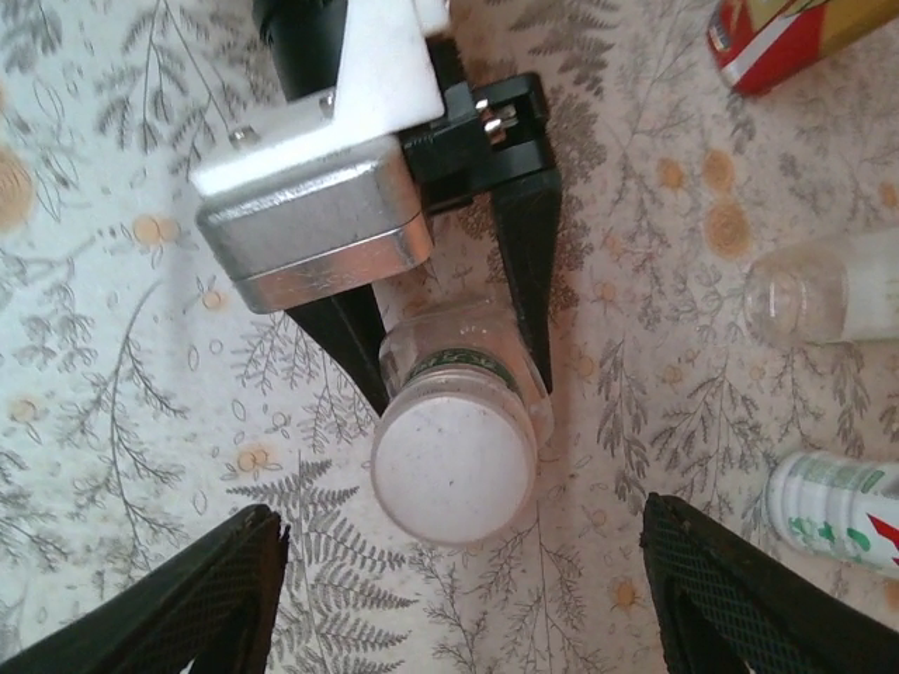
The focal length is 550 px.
how far do I still have to push forward to be even with the ribbed pale cap located at (451, 472)
Give it in inches. Use a full sentence. Answer: In the gripper's forward direction, the gap from the tips to the ribbed pale cap located at (451, 472) measures 1.0 inches.
